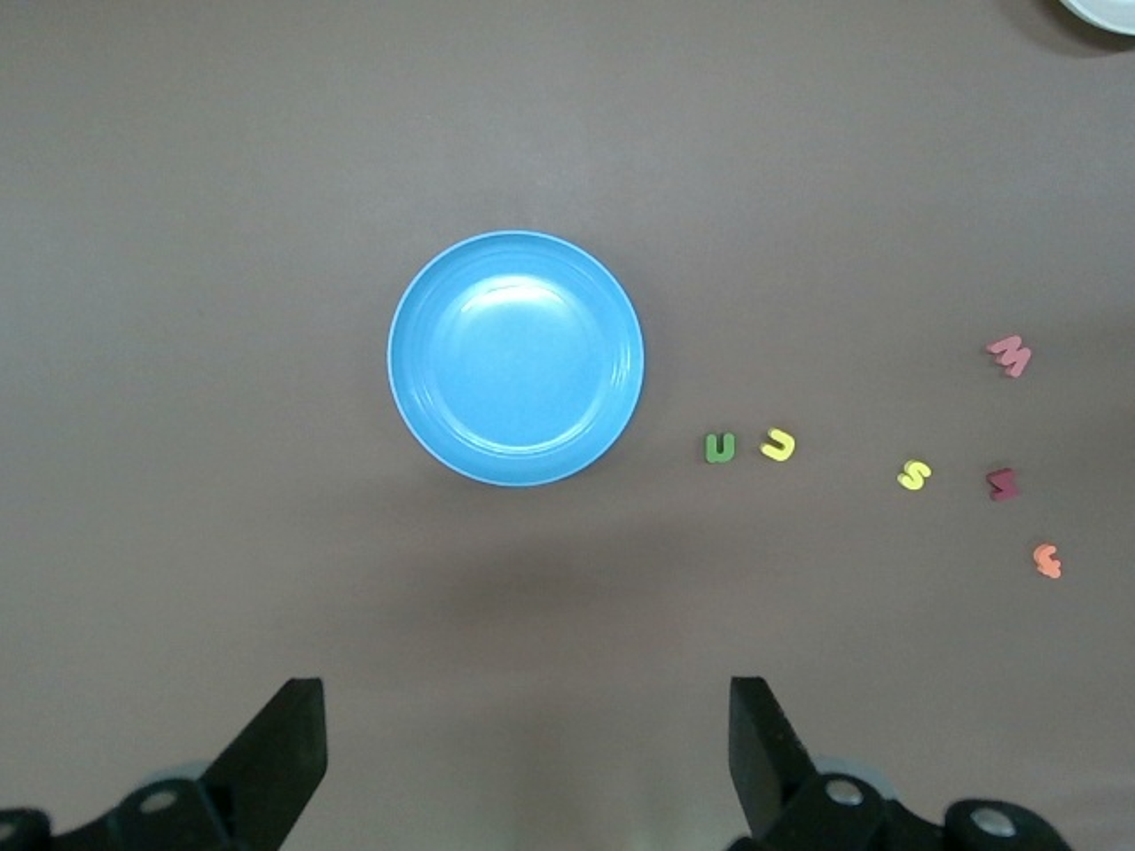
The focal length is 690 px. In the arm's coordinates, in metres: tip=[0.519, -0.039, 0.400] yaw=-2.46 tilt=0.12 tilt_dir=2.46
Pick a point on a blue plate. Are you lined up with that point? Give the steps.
Blue plate: at (516, 360)
Going straight down, the gripper lands at: (547, 408)
Gap right in the picture ≈ -0.023 m
Gap up in the picture ≈ 0.038 m
Picture right, in the arm's axes = (cos(yaw), sin(yaw)) = (cos(-2.46), sin(-2.46)) = (-0.777, -0.630)
Picture up, in the arm's axes = (-sin(yaw), cos(yaw)) = (0.630, -0.777)
Move = gap right × picture right + gap up × picture up = -0.023 × (-0.777, -0.630) + 0.038 × (0.630, -0.777) = (0.042, -0.015) m
Target = tip + move = (0.519, -0.039) + (0.042, -0.015) = (0.561, -0.054) m
Distance to move = √(0.042² + (-0.015)²) = 0.045 m
Lined up (within 0.02 m)? 0.045 ≥ 0.02, so no
